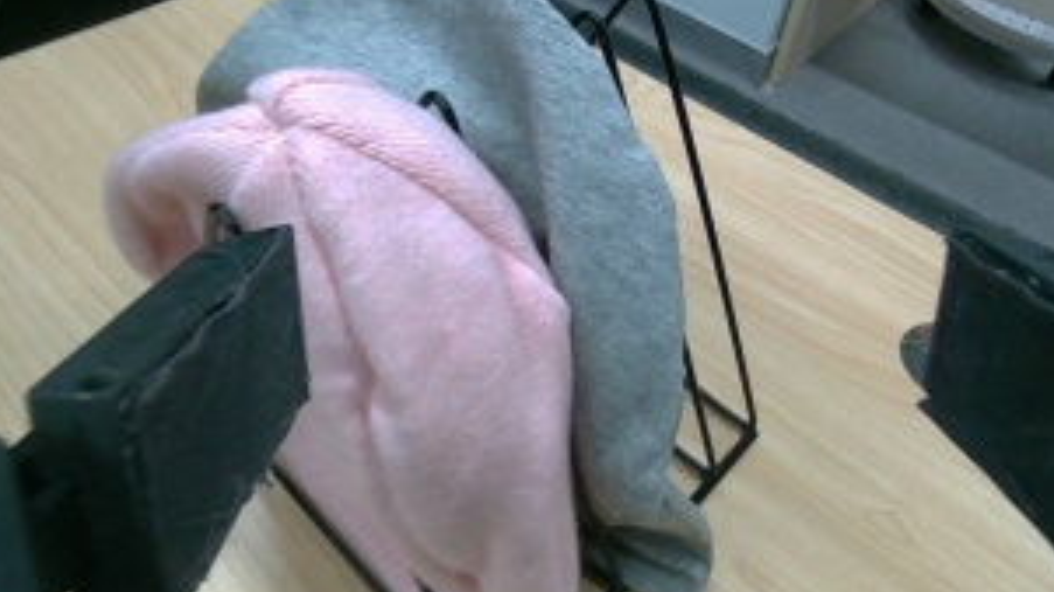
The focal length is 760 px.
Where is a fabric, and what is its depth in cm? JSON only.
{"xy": [425, 446], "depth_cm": 17.2}
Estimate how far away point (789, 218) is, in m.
0.438
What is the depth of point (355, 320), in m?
0.168
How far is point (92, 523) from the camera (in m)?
0.061
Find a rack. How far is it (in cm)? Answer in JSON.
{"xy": [726, 418], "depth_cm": 34.2}
